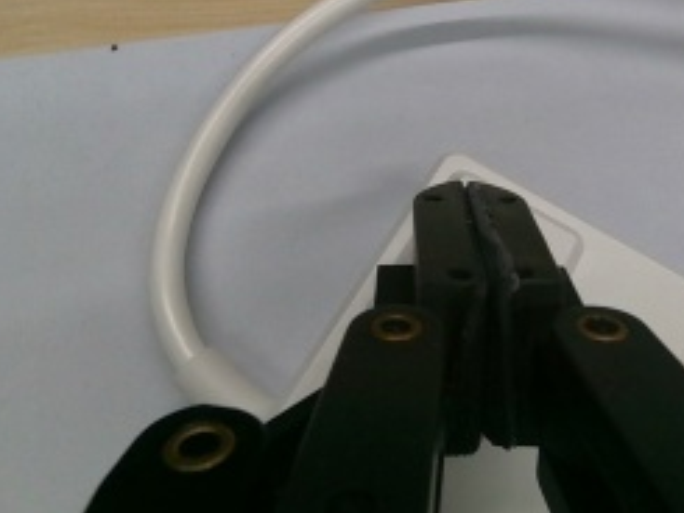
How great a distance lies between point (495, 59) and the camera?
15.8cm

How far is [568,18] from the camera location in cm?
16.3

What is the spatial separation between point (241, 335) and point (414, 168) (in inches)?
2.21

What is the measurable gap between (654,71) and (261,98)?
0.351 ft

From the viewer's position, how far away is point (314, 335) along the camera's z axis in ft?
0.438

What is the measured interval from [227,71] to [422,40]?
2.05 inches

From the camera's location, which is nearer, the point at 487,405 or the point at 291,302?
the point at 487,405

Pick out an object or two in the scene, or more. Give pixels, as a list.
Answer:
- cable (219, 124)

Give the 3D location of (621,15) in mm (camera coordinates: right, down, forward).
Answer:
(80, -70, 163)

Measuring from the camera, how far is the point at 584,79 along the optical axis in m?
0.155

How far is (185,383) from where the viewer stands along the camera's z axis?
0.402 ft

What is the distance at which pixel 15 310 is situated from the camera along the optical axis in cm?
13.7

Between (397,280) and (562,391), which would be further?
(397,280)

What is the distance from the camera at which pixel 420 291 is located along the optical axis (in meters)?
0.083

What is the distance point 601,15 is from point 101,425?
0.162m

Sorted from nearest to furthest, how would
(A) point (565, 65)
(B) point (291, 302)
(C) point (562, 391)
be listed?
(C) point (562, 391) < (B) point (291, 302) < (A) point (565, 65)

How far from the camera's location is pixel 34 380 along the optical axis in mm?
132

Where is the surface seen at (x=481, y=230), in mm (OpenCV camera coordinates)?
(23, -4, 96)
